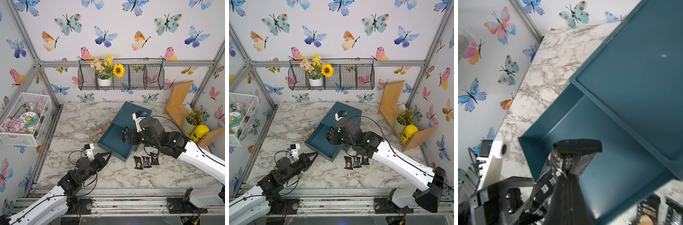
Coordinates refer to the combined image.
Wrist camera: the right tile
Tell me which of the black wrapped cookie packet @ (x=574, y=154) and the surface at (x=665, y=68) is more distant from the lens.
Answer: The surface at (x=665, y=68)
is the surface at (x=594, y=46) nearer to camera compared to the surface at (x=525, y=68)
Write 1 for yes and 0 for no.
Answer: 1
What distance separates the surface at (x=588, y=91) from the camera?
Answer: 7.8 inches
Estimate how far from the lens the surface at (x=593, y=204) is.
Answer: 8.4 inches
What depth would a depth sensor at the camera report for the surface at (x=667, y=45)?
Answer: 6.9 inches
is the camera less than 43 inches away from the surface at (x=531, y=110)
Write 1 for yes and 0 for no.
Answer: 1
Could you tell me how far apart the surface at (x=593, y=204) and the black wrapped cookie packet @ (x=574, y=154) really are?
Answer: 6.7 inches
